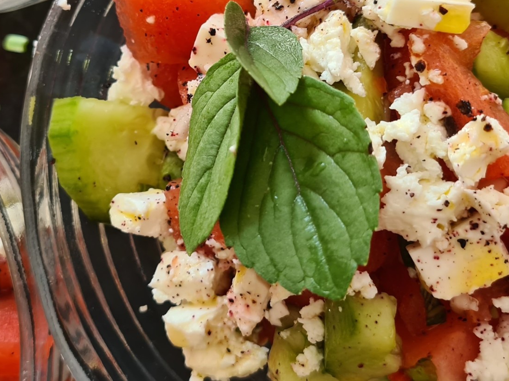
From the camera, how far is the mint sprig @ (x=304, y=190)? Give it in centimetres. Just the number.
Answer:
13.6
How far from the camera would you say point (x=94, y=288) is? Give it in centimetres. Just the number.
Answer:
18.1
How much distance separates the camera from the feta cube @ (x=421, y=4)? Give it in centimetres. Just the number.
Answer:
14.0
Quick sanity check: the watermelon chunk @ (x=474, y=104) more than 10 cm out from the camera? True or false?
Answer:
true
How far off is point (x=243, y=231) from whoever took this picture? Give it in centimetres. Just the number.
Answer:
13.9
